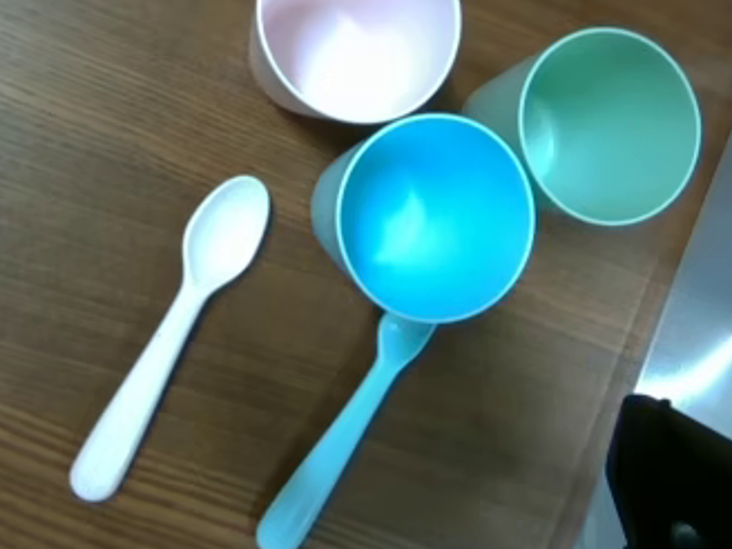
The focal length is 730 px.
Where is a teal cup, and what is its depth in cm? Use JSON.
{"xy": [590, 108], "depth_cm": 33.4}
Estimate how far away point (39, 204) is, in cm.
32.1
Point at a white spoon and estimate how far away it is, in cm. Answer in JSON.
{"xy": [233, 215], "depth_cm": 32.8}
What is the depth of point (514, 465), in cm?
35.6
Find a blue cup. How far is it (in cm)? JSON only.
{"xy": [422, 204], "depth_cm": 33.5}
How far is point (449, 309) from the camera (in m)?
0.266
